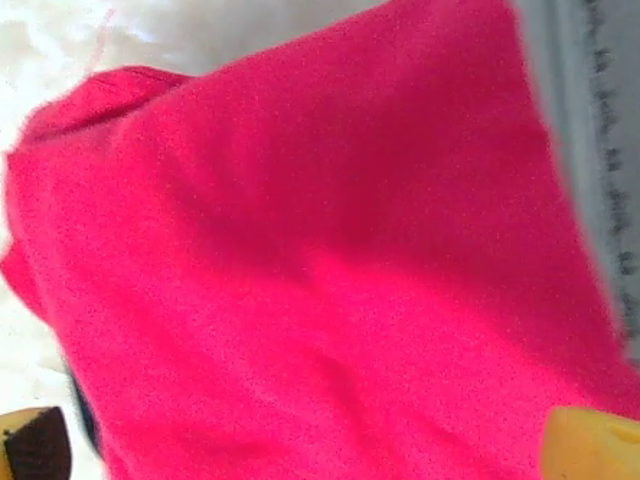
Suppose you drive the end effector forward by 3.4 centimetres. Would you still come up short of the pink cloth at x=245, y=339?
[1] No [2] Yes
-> [2] Yes
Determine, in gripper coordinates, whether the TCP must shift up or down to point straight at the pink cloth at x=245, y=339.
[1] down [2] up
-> [1] down
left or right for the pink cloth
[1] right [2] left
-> [2] left
